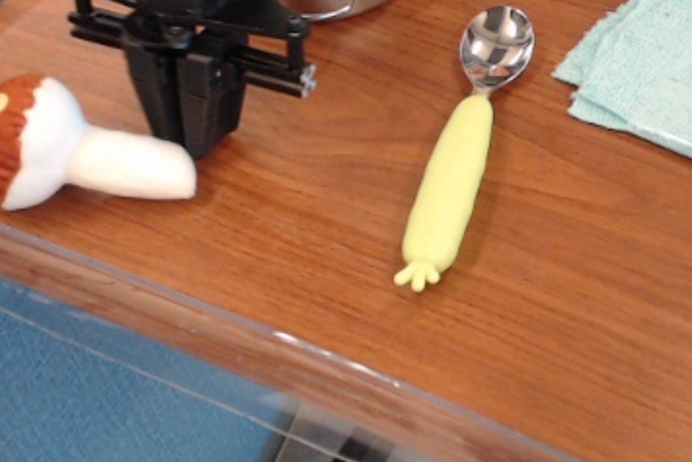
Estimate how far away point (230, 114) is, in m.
0.475
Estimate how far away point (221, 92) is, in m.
0.445
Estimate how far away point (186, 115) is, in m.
0.480
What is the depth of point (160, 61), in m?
0.449
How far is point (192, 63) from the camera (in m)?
0.439
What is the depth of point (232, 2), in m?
0.440
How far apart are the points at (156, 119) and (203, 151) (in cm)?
2.2
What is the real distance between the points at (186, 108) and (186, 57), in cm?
4.3
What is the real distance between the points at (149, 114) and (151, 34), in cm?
3.4
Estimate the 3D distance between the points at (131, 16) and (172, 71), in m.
0.026
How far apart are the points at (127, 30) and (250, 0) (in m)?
0.049
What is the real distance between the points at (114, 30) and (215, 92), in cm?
5.1
